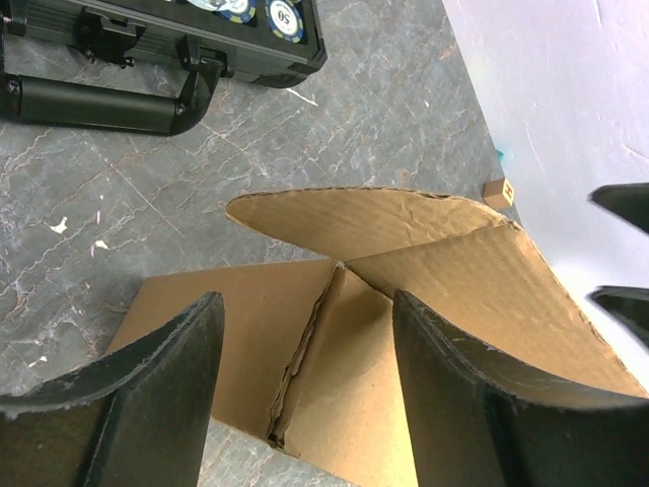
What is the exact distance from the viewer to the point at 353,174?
44.2cm

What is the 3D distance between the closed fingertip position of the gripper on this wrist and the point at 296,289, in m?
0.008

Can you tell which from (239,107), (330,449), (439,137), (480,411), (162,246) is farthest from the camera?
(439,137)

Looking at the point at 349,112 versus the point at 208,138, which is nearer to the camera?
the point at 208,138

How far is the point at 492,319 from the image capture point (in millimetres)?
148

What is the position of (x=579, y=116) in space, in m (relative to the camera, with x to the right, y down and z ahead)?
(0.360, -0.180, 0.626)

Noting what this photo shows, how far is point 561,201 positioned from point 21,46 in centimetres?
70.5

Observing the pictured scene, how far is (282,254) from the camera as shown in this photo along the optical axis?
1.192 ft

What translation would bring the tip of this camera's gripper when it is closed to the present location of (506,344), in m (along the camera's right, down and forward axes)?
(0.070, 0.017, 0.007)

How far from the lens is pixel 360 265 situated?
0.478ft

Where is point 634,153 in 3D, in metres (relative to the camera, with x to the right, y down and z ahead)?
(0.423, -0.123, 0.605)

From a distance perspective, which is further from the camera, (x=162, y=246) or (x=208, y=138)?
(x=208, y=138)

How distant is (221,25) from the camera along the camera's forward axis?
11.12 inches

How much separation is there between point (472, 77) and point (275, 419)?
0.67 m

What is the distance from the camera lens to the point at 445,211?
0.12 metres

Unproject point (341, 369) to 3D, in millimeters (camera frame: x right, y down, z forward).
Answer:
(5, 42, 145)

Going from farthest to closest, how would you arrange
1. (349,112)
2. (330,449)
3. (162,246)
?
1. (349,112)
2. (162,246)
3. (330,449)

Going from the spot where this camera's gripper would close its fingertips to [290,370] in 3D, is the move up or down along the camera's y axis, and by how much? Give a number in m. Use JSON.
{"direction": "down", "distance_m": 0.021}

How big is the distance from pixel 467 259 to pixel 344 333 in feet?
0.15

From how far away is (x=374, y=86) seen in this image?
488mm

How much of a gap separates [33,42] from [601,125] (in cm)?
66.6

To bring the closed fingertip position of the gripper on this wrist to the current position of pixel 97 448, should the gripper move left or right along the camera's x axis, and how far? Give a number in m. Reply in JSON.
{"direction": "left", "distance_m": 0.026}

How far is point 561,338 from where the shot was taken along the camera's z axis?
0.14 meters

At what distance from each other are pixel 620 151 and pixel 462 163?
22.4 cm

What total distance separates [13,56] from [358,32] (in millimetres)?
345

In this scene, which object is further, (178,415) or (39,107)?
(39,107)

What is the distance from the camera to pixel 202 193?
32.0cm
